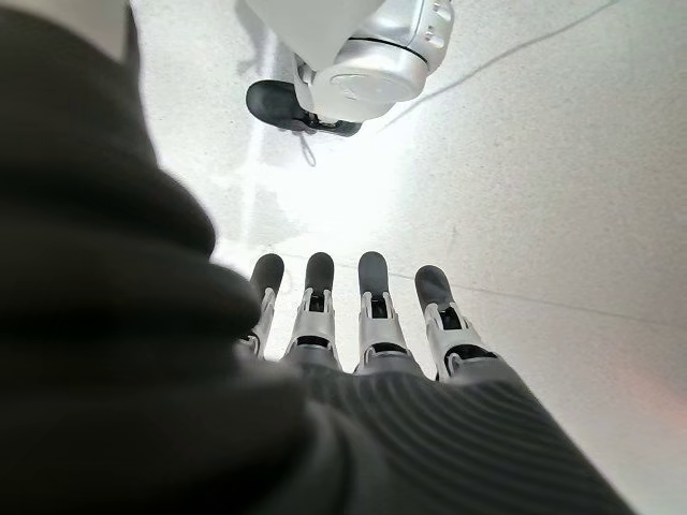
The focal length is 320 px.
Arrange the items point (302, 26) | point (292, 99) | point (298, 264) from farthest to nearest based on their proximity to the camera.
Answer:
point (298, 264), point (292, 99), point (302, 26)

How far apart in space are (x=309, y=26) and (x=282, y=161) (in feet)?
1.03

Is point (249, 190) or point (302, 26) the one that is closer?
point (302, 26)

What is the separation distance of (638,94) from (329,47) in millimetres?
523

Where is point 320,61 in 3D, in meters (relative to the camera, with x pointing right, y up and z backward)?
(0.003, 0.129, -0.207)

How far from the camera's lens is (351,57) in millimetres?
203

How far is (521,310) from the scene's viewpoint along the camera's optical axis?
55.2cm

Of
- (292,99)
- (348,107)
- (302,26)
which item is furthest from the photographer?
(292,99)

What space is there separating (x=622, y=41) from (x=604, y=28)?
0.100 ft

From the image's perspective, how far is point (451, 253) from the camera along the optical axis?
52.8 cm

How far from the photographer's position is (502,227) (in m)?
0.51

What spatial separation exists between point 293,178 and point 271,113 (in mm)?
97

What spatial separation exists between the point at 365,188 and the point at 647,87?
416 millimetres

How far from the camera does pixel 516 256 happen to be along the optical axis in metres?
0.52

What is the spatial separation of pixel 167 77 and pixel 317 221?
28.9 centimetres

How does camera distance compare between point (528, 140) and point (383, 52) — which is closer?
point (383, 52)

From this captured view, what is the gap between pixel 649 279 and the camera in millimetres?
507

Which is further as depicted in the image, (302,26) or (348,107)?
(348,107)

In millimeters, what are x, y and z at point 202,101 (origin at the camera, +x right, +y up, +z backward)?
(-160, 224, -449)

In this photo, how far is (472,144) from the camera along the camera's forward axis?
0.48 m

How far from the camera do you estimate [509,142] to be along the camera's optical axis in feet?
1.55

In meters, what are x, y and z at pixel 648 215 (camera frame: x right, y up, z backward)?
(0.513, 0.069, -0.479)

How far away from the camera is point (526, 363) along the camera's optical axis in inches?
22.83
